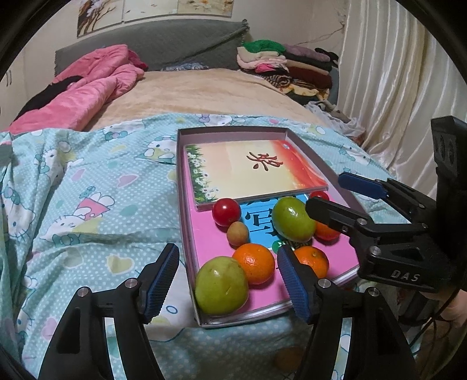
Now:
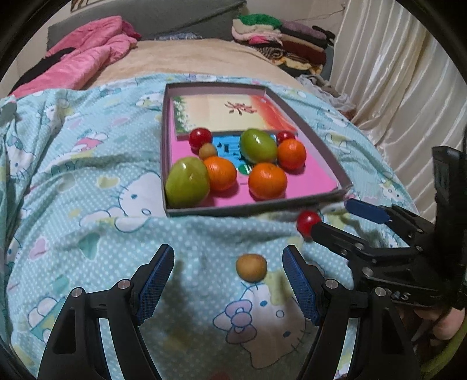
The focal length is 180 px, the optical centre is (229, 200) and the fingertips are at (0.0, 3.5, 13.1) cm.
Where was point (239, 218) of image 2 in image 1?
[280, 319]
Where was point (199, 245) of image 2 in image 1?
[239, 352]
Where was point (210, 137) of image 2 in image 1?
[238, 211]
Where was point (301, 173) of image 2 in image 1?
[337, 242]
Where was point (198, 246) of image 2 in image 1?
[238, 354]
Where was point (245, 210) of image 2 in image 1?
[287, 312]
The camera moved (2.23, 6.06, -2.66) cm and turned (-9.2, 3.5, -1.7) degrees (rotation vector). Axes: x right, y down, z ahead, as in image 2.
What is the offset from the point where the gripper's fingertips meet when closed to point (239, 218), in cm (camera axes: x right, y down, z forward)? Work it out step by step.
In image 1: (280, 319)
Lens distortion: too large to triangulate
Depth: about 16.1 cm
Right of the camera = (x - centre x) * depth / focal length = (239 - 229) * 16.1 / 180 = 0.9 cm
Down from the camera = (y - centre y) * depth / focal length = (218 - 200) * 16.1 / 180 = 1.6 cm
Offset = (right, down, depth) - fingertips = (0.9, 1.6, 16.1) - (0.0, 3.5, 13.1) = (0.9, -1.9, 3.0) cm
If I closed now, would that point be between the fingertips? no
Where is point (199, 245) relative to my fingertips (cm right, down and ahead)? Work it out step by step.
In image 1: (239, 352)
Lens distortion: too large to triangulate
Depth: about 14.5 cm
Right of the camera = (x - centre x) * depth / focal length = (199 - 229) * 14.5 / 180 = -2.4 cm
Down from the camera = (y - centre y) * depth / focal length = (245 - 200) * 14.5 / 180 = 3.6 cm
Offset = (right, down, depth) - fingertips = (-2.4, 3.6, 14.5) - (0.0, 3.5, 13.1) = (-2.4, 0.1, 1.4) cm
If I closed now, would that point be between the fingertips? maybe
